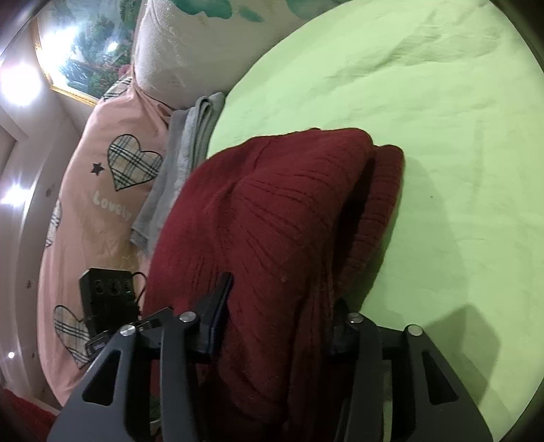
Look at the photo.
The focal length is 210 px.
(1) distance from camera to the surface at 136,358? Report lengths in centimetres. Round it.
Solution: Approximately 5 centimetres.
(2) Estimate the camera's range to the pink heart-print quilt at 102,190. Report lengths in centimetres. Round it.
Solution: About 48 centimetres.
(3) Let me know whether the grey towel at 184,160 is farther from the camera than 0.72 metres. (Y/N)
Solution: N
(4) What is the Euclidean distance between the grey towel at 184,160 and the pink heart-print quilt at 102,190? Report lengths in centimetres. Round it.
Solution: Somewhere around 29 centimetres.
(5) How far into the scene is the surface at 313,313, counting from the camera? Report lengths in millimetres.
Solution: 80 millimetres, roughly.
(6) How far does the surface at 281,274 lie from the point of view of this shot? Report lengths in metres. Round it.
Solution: Around 0.08 metres.
